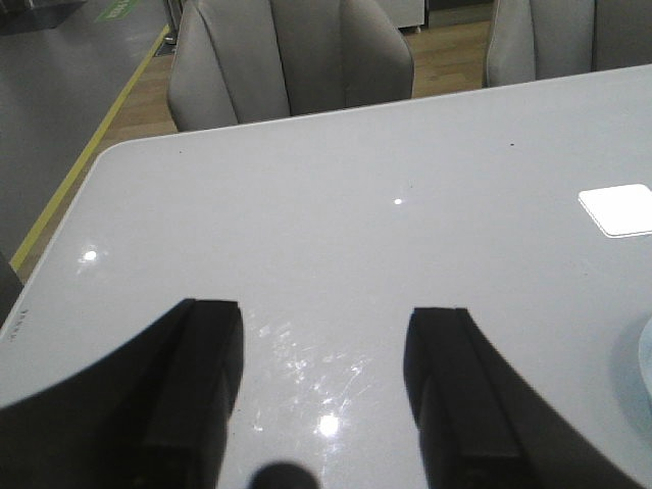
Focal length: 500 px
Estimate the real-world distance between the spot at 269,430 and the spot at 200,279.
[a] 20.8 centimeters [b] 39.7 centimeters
[a] 20.8 centimeters
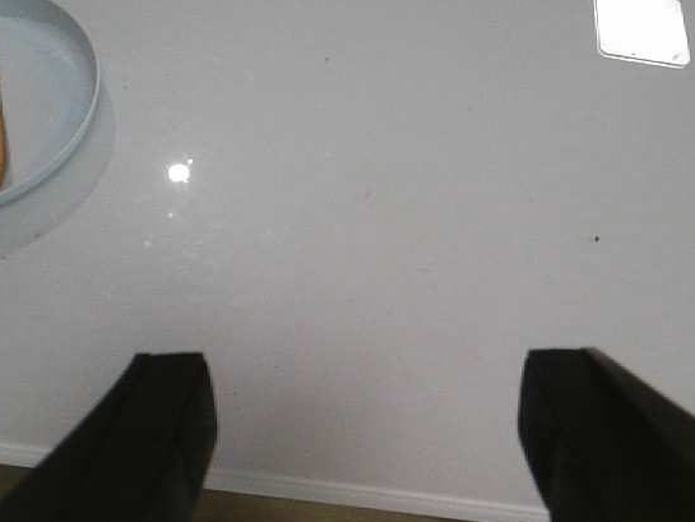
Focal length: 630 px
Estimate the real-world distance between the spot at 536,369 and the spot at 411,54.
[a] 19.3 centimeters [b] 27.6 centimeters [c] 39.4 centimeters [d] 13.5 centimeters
[c] 39.4 centimeters
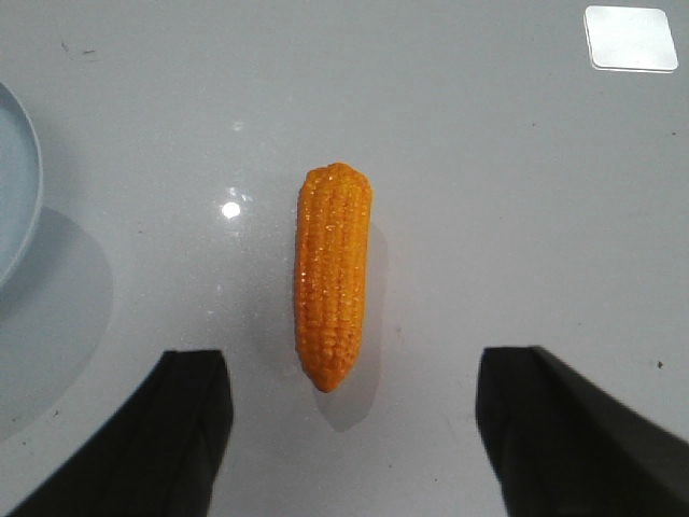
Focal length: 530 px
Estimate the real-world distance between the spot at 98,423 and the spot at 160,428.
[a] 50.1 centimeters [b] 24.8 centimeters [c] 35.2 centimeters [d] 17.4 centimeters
[b] 24.8 centimeters
